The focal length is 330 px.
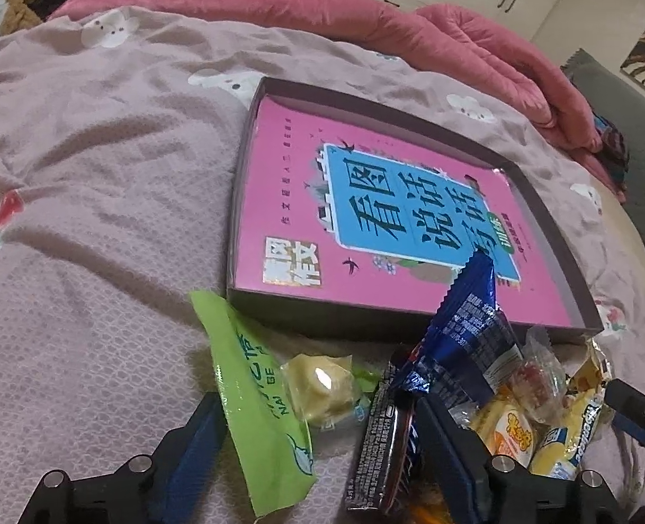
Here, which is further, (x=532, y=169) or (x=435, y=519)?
(x=532, y=169)

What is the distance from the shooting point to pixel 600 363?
0.131 meters

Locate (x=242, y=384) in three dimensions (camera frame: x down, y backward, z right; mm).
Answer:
(36, -91, -24)

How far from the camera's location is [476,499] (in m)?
0.054

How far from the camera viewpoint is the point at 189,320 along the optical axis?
5.09 inches

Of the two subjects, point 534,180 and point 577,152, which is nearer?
point 534,180

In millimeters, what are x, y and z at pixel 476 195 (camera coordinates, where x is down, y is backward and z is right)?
(-72, -302, 155)

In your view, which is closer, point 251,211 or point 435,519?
point 435,519

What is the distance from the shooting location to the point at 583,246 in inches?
13.49

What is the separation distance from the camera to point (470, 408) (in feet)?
0.441

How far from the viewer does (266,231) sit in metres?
0.183

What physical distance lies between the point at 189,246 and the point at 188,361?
6.3 centimetres

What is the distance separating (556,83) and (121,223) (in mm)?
1150

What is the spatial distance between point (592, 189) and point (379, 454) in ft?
2.027

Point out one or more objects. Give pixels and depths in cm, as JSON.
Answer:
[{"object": "green packet", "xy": [258, 410], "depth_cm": 8.7}, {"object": "bed", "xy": [68, 215], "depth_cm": 14.5}, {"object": "box", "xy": [552, 262], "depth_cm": 27.5}]

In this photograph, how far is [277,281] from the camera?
164mm

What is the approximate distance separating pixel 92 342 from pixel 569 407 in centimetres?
24.2

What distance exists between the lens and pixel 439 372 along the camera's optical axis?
120 mm
